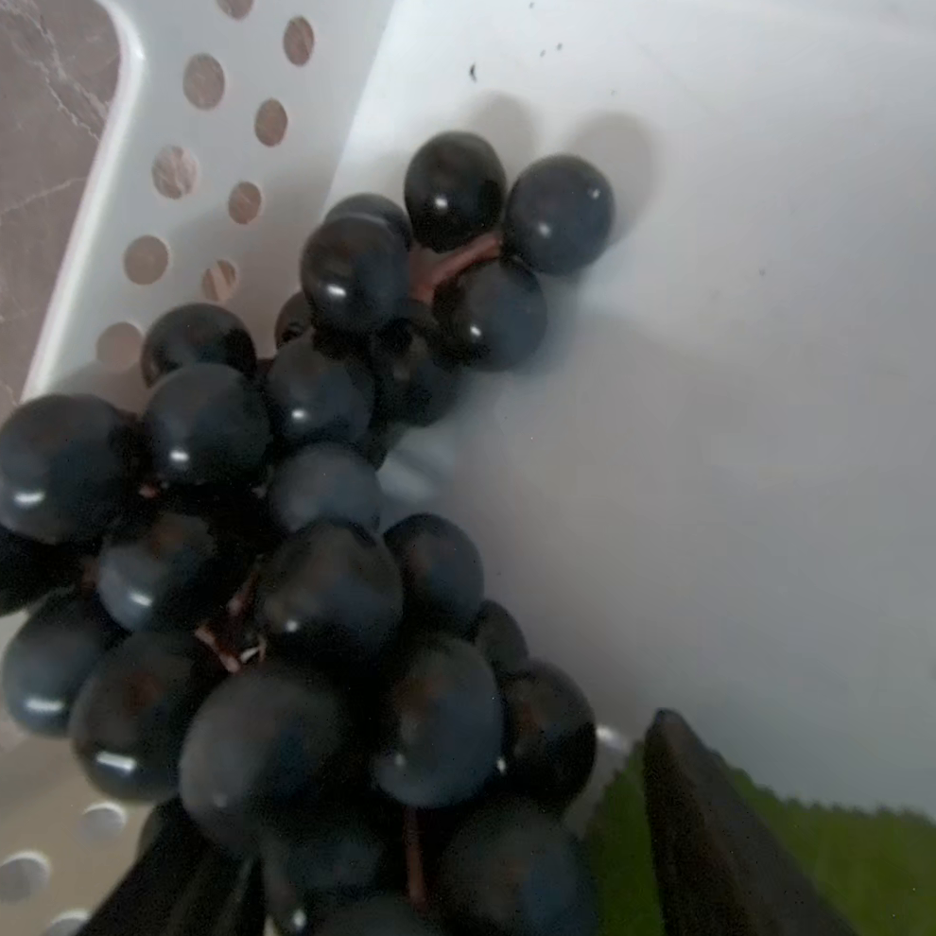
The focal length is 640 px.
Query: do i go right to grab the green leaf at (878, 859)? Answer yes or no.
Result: yes
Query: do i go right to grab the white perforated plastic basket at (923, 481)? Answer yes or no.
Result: yes
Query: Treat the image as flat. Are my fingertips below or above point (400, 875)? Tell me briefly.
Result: In the image, the fingertips are above point (400, 875).
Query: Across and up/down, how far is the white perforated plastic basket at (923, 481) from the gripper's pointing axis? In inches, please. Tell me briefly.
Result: Shift 2.7 inches right and 1.3 inches up.
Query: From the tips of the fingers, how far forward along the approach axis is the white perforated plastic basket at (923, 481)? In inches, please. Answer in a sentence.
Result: The approach-axis offset between the TCP and the white perforated plastic basket at (923, 481) is 0.7 inches.
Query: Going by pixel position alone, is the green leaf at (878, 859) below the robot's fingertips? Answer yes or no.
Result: Yes.
